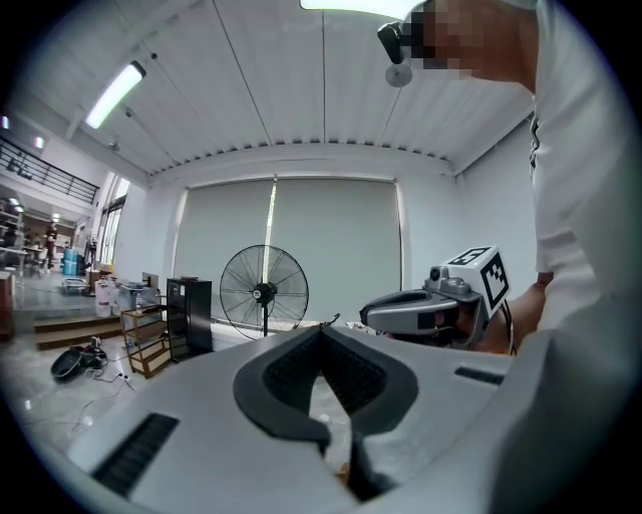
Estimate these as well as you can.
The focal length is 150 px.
Point (331,189) or point (246,298), farther from camera? Use a full sentence. -> Of the pair point (331,189) and point (246,298), the one farther out is point (331,189).
So how far away from us is point (340,186) in this picture? Give it in metres. No need to be exact. Use a full sentence. -> The photo places point (340,186) at a depth of 2.1 meters.
From this vantage point, how far off is point (379,144)? Give it in metres. No need to be exact. Use a full sentence. -> Seen from the camera, point (379,144) lies at a depth of 1.8 meters.
